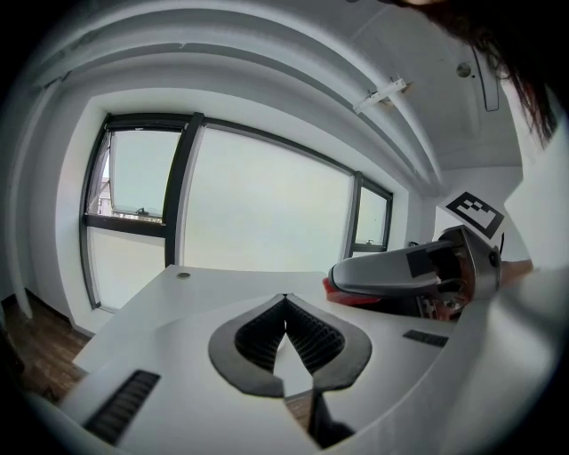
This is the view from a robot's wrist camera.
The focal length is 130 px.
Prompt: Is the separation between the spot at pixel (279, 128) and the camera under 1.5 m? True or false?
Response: True

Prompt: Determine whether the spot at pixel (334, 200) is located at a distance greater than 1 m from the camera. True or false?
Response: True

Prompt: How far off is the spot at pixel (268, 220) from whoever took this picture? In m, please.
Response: 1.09

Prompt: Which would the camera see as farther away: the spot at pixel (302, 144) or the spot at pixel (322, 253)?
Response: spot at pixel (322, 253)

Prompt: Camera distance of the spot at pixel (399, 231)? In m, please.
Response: 1.58

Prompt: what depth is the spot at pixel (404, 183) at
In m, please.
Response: 1.43

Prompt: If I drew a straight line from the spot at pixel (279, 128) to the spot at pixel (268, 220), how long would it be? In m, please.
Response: 0.74

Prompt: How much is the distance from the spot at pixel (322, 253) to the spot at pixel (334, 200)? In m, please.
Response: 0.57

